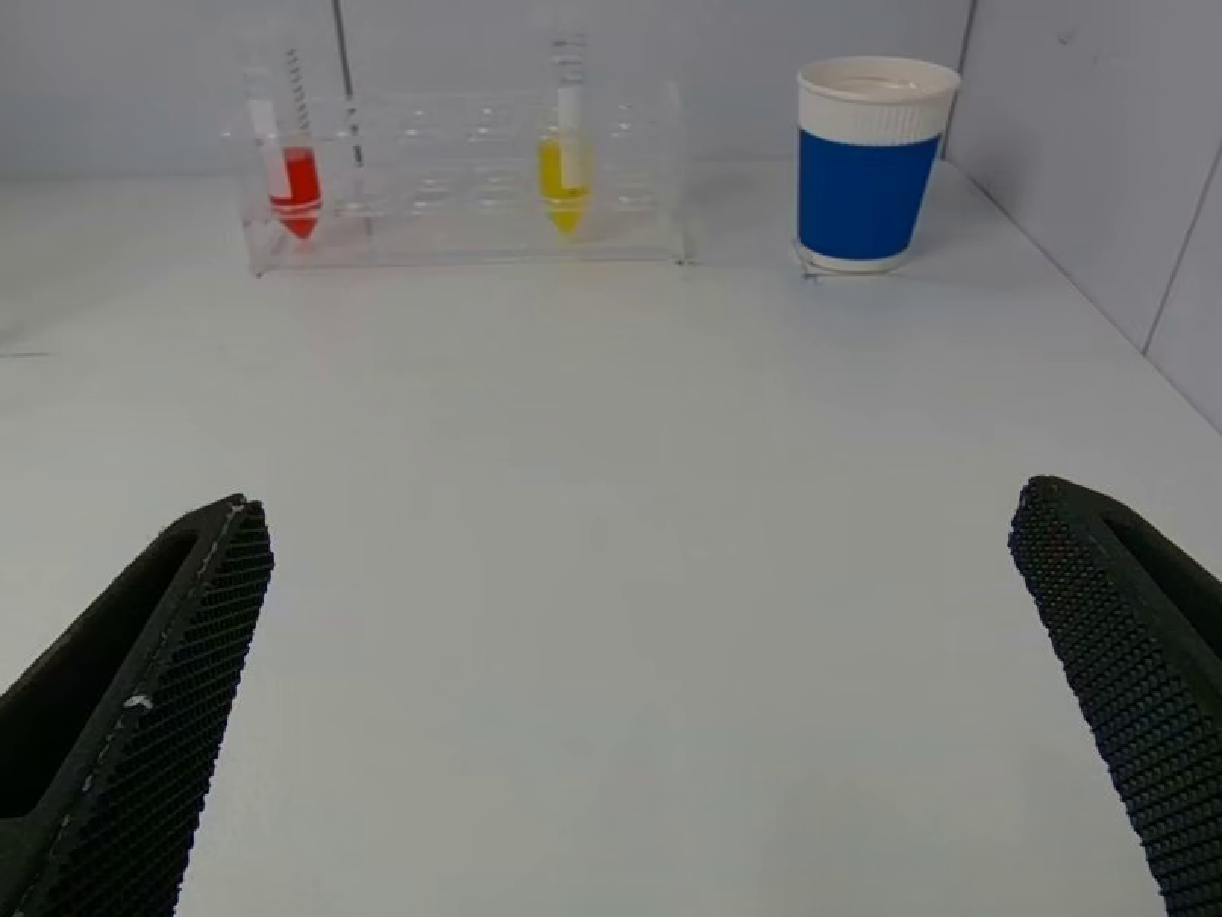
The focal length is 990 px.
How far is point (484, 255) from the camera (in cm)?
54.4
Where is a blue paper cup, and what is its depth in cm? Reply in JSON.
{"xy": [878, 100], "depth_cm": 45.3}
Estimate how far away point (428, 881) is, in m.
0.240
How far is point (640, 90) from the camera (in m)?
0.646
